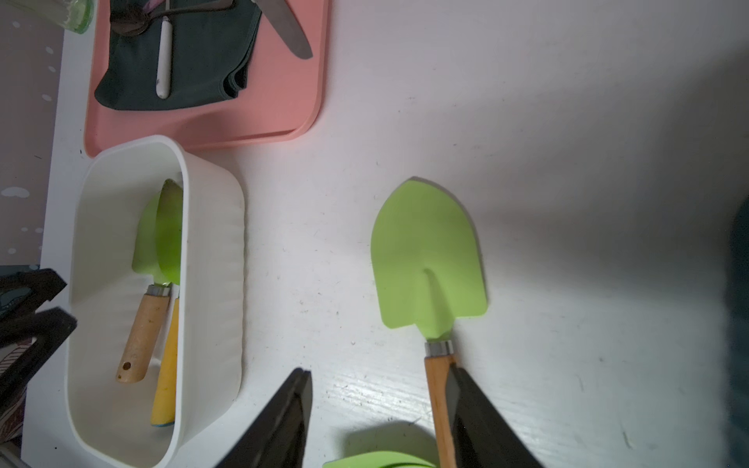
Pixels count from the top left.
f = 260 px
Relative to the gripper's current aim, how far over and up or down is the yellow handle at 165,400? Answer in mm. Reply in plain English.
The offset is 183 millimeters left and 136 millimeters down.

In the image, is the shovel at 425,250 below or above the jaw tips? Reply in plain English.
The shovel at 425,250 appears above the jaw tips in the image.

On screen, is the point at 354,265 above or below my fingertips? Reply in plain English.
In the picture, the point at 354,265 is above the fingertips.

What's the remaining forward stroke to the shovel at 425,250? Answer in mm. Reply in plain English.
Roughly 103 millimeters.

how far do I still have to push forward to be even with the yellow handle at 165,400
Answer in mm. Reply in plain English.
78 millimeters forward.

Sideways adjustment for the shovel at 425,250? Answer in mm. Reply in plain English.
It's 36 millimeters right.

